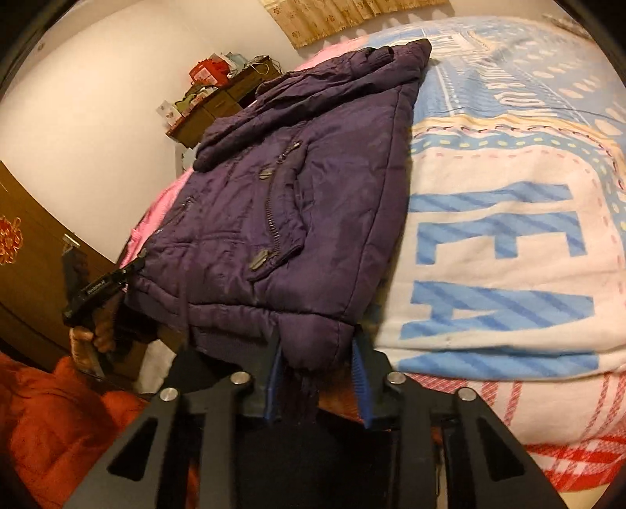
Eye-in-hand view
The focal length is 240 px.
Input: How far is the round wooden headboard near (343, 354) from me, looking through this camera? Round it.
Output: There isn't a round wooden headboard in this view.
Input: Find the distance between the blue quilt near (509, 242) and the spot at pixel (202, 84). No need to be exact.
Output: 2395 millimeters.
